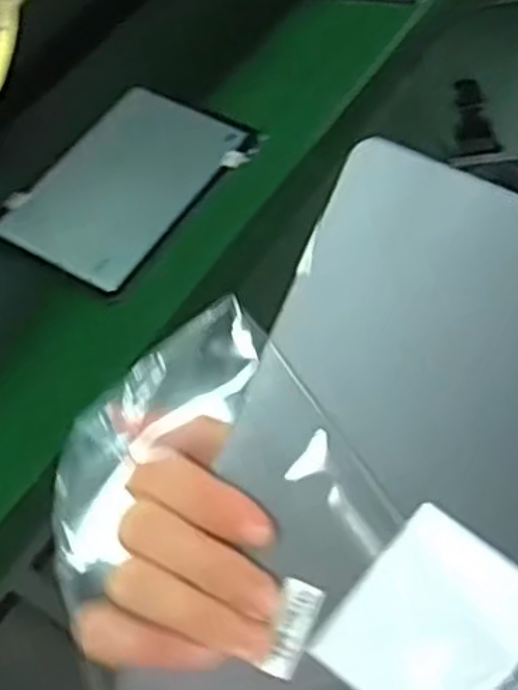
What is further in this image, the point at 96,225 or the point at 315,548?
the point at 96,225

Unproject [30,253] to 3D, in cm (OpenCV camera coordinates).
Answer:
(-22.2, -8.8, 82.4)

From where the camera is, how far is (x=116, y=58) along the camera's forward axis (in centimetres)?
102.1

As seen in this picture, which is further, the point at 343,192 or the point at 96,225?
the point at 96,225

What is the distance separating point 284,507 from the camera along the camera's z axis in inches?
10.13

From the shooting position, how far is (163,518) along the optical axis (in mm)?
250

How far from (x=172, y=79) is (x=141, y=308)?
0.367m

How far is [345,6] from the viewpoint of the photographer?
1025 mm

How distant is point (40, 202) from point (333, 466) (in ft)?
2.218

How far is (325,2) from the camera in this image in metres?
1.036

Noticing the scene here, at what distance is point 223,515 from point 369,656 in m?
0.062

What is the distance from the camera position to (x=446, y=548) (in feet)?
0.811

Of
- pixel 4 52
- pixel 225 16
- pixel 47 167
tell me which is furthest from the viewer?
pixel 225 16

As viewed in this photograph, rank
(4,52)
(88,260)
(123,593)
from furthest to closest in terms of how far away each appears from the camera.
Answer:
(88,260) > (4,52) > (123,593)

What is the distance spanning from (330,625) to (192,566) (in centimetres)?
4.7

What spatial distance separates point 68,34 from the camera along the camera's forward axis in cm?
105.5

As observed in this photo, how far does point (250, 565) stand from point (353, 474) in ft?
0.138

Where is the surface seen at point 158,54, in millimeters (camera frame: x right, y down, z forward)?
(-122, -354, 1039)

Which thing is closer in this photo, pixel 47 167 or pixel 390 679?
pixel 390 679

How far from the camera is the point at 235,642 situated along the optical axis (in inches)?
9.81

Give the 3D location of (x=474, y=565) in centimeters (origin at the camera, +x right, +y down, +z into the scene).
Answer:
(6.6, 6.7, 24.6)

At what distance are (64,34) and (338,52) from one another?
342 mm

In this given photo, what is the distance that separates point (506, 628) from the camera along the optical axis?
240 mm
